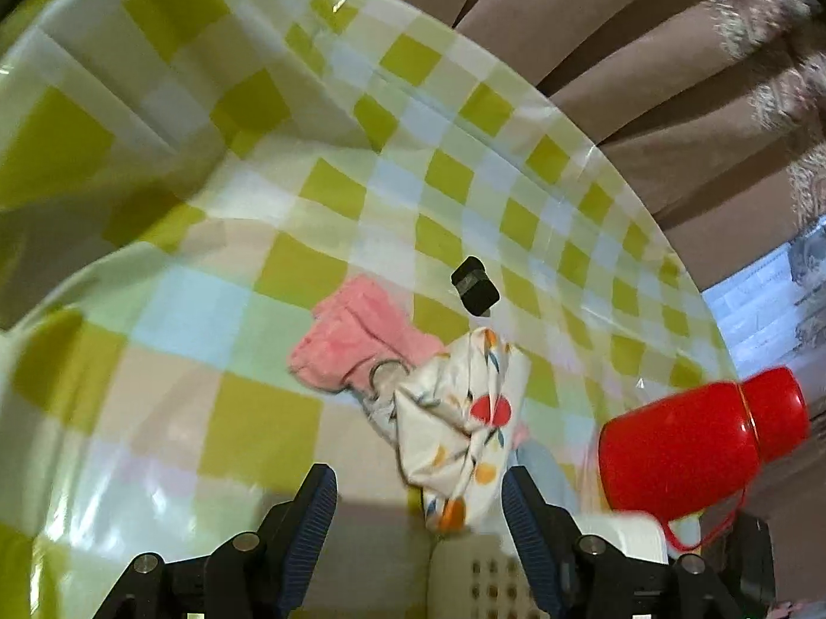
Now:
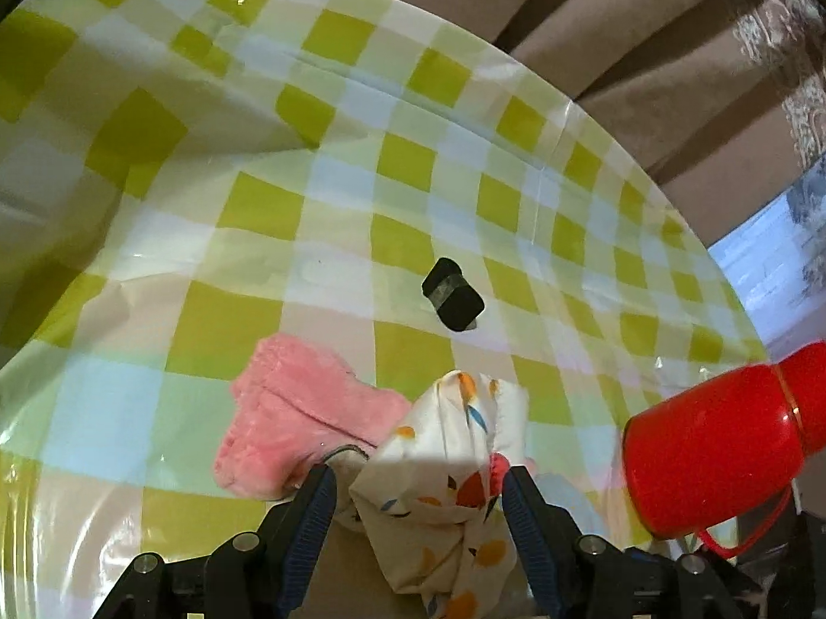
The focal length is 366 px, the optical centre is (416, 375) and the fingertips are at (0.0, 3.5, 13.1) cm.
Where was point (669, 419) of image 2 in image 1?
[642, 419]
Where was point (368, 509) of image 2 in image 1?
[407, 400]
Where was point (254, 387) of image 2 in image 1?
[338, 306]
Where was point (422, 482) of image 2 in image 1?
[452, 388]
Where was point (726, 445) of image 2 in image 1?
[689, 441]
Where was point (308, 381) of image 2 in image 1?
[378, 311]
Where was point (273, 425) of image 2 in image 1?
[346, 333]
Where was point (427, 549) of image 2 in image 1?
[442, 446]
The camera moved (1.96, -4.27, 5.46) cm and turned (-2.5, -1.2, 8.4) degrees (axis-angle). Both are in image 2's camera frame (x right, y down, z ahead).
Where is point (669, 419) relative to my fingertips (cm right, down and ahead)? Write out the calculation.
In image 1: (642, 419)
Lens distortion: too large to triangulate
Depth ~ 26.0 cm
Right of the camera ~ 21.9 cm
Down from the camera ~ 3.9 cm
From the fingertips = (right, down, depth) - fingertips = (21.9, 3.9, 26.0) - (0.0, 3.5, 13.1) = (21.9, 0.4, 12.9) cm
Is that point where the fingertips would close? no
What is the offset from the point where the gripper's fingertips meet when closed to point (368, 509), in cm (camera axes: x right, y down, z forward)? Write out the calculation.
In image 1: (407, 400)
Lens distortion: small
Corrected for the turn = (407, 400) rotated by (2.5, 1.2, -8.4) degrees = (417, 385)
Shift in y = 385 - 509 = -124 px
Pixels from centre = 385 - 375 = 10 px
Depth = (focal length * move down - pixels from centre * move ahead) / shift = (366 * (-4.27) - 10 * 5.46) / (-124) = (-1562.82 - 54.6) / (-124) = -1617.42 / (-124) = 13.0 cm
Right of the camera ~ -1.8 cm
Down from the camera ~ 5.0 cm
From the fingertips = (right, down, depth) - fingertips = (-1.8, 5.0, 13.0) - (0.0, 3.5, 13.1) = (-1.8, 1.5, -0.1) cm
Is that point where the fingertips would close? maybe
